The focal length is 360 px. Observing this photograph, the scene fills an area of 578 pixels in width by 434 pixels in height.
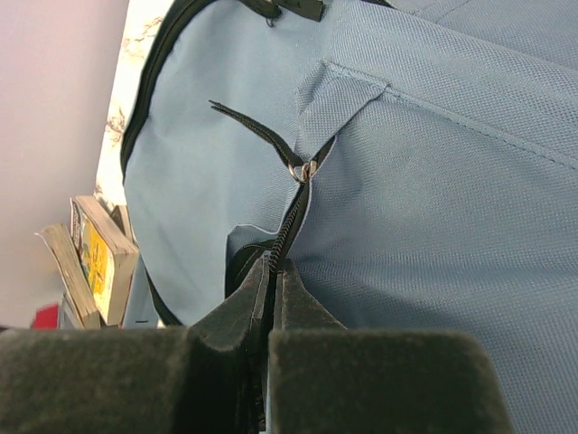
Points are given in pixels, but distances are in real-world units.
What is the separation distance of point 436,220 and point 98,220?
0.554 meters

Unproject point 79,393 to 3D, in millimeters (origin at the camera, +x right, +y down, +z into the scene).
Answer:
(-18, 15, 29)

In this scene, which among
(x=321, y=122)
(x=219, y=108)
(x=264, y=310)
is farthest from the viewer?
(x=219, y=108)

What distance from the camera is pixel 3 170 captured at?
583mm

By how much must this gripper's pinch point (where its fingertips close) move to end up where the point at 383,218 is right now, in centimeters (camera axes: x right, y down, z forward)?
(4.7, -2.0, 1.2)

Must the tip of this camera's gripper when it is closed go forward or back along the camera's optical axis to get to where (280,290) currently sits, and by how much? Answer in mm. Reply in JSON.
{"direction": "back", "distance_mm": 45}

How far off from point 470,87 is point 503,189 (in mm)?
44

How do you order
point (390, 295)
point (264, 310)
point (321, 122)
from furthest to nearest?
1. point (321, 122)
2. point (390, 295)
3. point (264, 310)

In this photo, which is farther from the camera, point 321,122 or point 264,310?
point 321,122

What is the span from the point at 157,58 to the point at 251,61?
3.57 inches

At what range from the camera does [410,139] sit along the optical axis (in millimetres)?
154

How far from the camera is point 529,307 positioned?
0.406 feet

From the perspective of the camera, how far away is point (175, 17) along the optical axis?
0.268 m

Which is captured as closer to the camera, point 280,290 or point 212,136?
point 280,290

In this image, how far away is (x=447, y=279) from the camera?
0.469 ft

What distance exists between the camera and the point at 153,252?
32.5cm

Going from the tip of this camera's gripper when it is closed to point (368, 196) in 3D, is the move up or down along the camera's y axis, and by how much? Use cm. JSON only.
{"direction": "up", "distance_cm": 3.0}

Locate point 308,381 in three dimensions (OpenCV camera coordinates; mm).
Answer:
(1, 14, 30)

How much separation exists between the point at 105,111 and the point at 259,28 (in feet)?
1.736

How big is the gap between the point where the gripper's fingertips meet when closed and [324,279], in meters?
0.033

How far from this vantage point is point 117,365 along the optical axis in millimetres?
31

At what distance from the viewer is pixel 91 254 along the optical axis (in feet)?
1.853

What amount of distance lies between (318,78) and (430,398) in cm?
18.1

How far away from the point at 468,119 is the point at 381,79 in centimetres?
4.4

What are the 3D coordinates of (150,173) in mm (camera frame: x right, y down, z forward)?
(-127, -42, 316)

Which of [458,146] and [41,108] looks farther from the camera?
[41,108]

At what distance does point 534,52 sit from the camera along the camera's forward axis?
13.5cm
